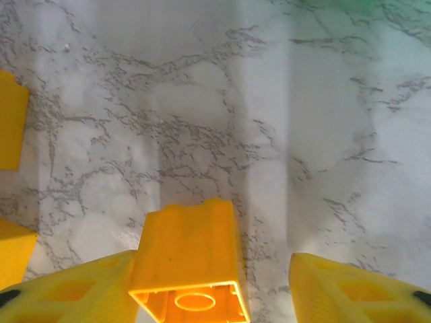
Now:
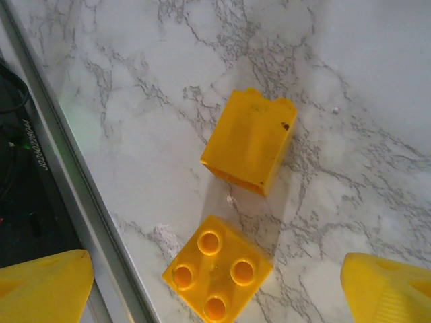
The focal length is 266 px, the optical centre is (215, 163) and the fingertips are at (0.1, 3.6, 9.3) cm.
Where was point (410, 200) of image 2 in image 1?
[153, 118]
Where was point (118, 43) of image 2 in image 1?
out of view
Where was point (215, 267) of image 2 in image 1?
out of view
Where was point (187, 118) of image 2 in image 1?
out of view
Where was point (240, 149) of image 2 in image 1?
out of view
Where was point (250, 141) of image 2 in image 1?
out of view
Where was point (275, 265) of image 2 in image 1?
[43, 239]
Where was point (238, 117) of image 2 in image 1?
out of view
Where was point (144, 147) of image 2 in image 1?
out of view
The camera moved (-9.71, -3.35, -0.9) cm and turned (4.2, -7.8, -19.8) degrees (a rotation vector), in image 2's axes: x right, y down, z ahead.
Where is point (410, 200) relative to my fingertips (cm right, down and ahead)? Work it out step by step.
Match in image 1: (153, 118)
Lens distortion: small
Without the rotation = (153, 118) rotated by (-4.2, 7.8, 19.8) degrees = (205, 126)
Parallax in x = 205 − 410 = -205 px
Pixels from centre = 205 − 215 = -10 px
Depth = (focal length × move right − pixels from centre × move ahead) / parallax = (266 × (-9.71) − (-10) × (-0.9)) / (-205) = (-2582.86 − 9) / (-205) = -2591.86 / (-205) = 12.6 cm
Right of the camera ≈ 9.4 cm
Down from the camera ≈ 1.8 cm
From the fingertips = (right, down, depth) − fingertips = (9.4, 1.8, 12.6) − (0.1, 3.6, 9.3) = (9.3, -1.8, 3.3) cm
Between the fingers? no
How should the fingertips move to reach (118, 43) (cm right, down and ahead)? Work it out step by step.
Match in image 1: out of view, so can't triangulate
Depth by eye ≈ 19.0 cm
Right of the camera = (x − centre x) × depth / focal length = (118 − 215) × 19.0 / 266 = -6.9 cm
Down from the camera = (y − centre y) × depth / focal length = (43 − 163) × 19.0 / 266 = -8.6 cm
From the fingertips = (right, down, depth) − fingertips = (-6.9, -8.6, 19.0) − (0.1, 3.6, 9.3) = (-7.0, -12.2, 9.7) cm
Between the fingers? no
